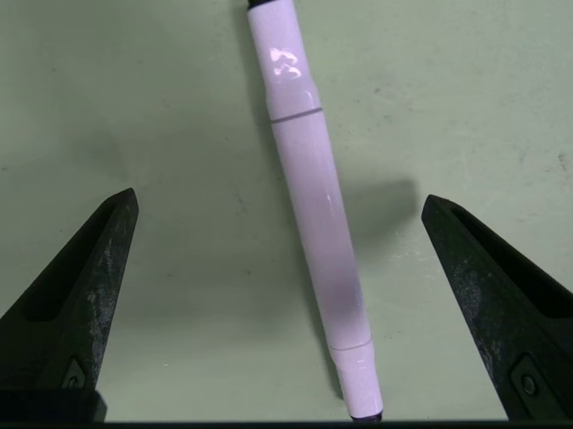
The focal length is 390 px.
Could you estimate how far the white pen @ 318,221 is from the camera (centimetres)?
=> Depth: 12cm.
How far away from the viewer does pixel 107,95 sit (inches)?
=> That's 5in.
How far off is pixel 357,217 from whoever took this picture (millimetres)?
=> Depth: 137mm.
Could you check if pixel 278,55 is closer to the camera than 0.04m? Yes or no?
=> No
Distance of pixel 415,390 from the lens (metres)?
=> 0.16m or so.
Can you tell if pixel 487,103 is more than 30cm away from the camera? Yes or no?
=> No
